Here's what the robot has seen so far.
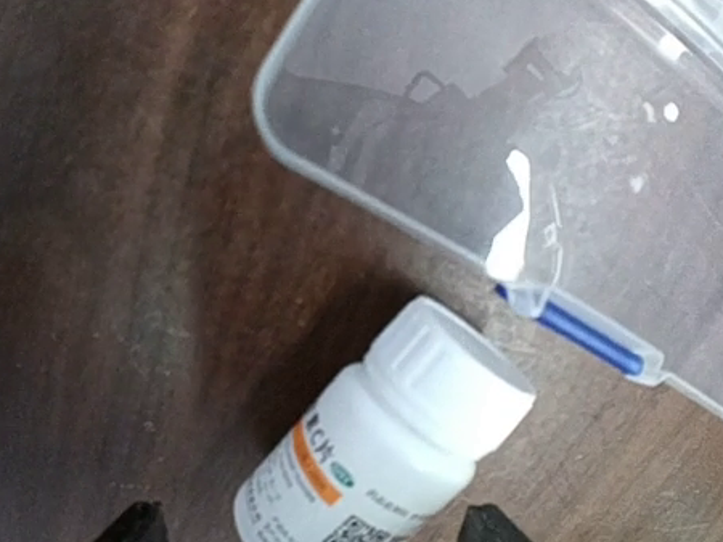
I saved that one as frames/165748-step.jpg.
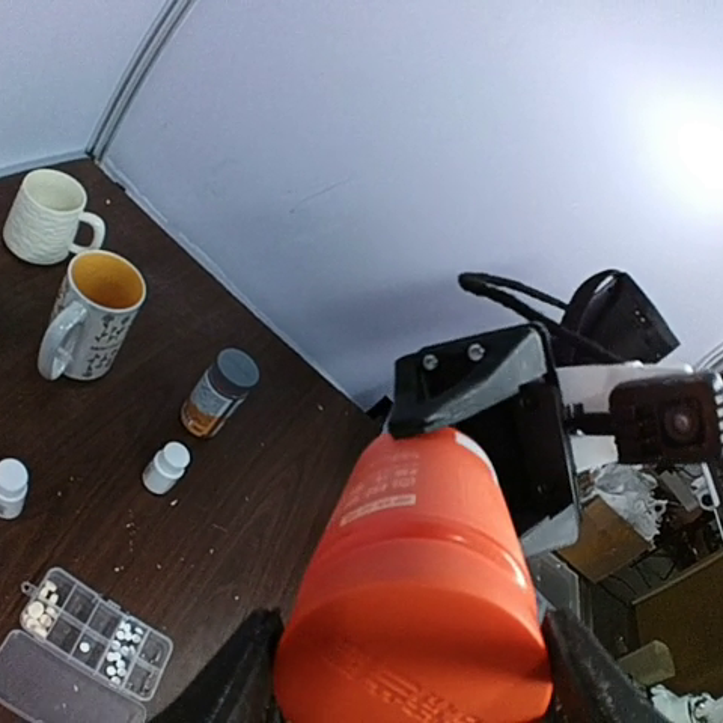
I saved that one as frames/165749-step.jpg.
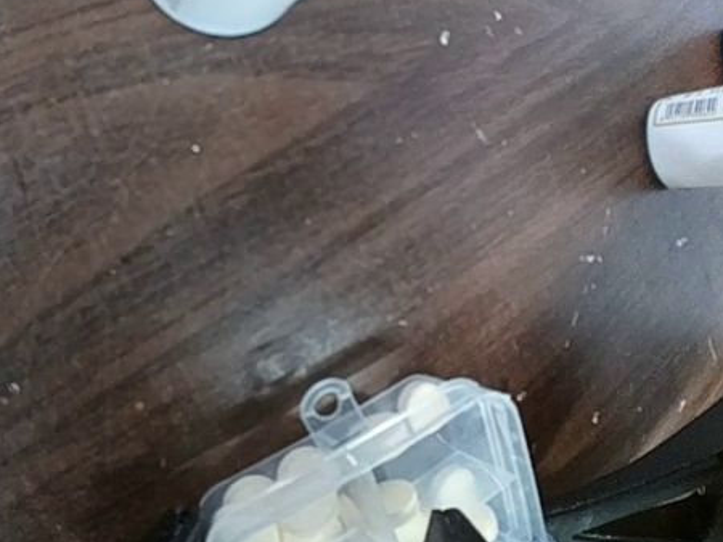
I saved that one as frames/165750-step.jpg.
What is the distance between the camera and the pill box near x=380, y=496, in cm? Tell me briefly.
Around 9.8 centimetres.
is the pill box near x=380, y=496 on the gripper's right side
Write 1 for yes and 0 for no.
1
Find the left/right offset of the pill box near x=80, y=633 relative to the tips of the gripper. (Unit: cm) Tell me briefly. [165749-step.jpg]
Should be 27.4 centimetres left.
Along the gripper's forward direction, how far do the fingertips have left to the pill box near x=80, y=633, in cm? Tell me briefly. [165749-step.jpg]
14.5 centimetres along the approach axis.
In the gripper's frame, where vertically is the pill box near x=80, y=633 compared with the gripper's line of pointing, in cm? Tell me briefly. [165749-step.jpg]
Looks like 24.4 centimetres down.
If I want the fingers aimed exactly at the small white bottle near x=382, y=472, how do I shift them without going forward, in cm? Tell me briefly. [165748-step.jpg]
Shift it 1.1 centimetres right and 1.8 centimetres up.
